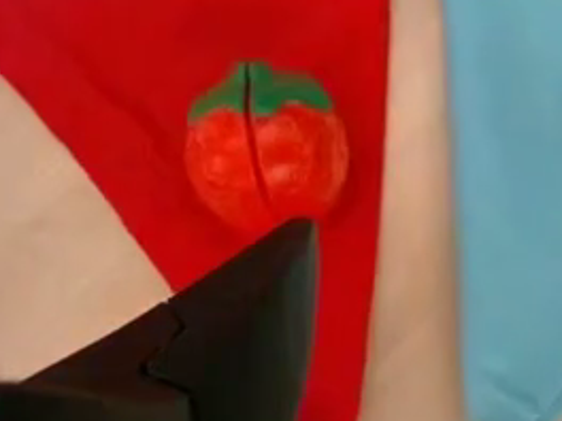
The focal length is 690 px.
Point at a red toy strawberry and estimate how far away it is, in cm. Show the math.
Position in the image: (269, 156)
Edge pixels: (192, 183), (333, 113)
Apparent size = √((333 - 192)² + (183 - 113)²) = 157 px
Real size ≈ 4.0 cm
Depth = focal length × real size / apparent size = 690 × 4.0 / 157 = 17.6 cm
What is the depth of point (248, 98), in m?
0.169
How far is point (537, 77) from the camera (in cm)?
19.7
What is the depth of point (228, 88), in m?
0.174
